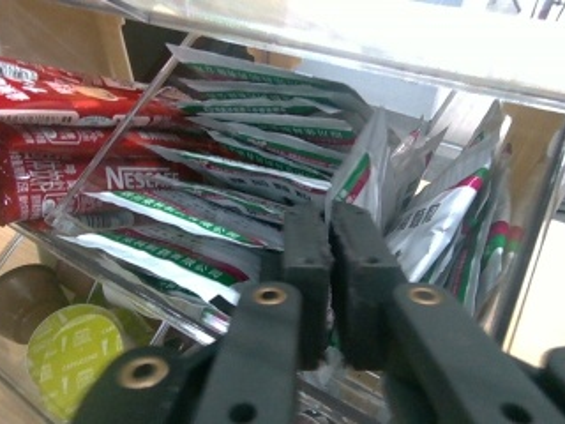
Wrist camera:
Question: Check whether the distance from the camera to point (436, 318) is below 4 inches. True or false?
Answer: True

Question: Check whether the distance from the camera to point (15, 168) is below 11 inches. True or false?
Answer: True

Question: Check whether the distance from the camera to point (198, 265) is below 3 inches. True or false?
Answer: False

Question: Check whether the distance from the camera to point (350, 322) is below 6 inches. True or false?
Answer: True

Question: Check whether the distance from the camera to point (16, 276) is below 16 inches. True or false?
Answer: True

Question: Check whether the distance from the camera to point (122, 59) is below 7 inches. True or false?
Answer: False

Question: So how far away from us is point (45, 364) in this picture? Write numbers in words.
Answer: Eight inches

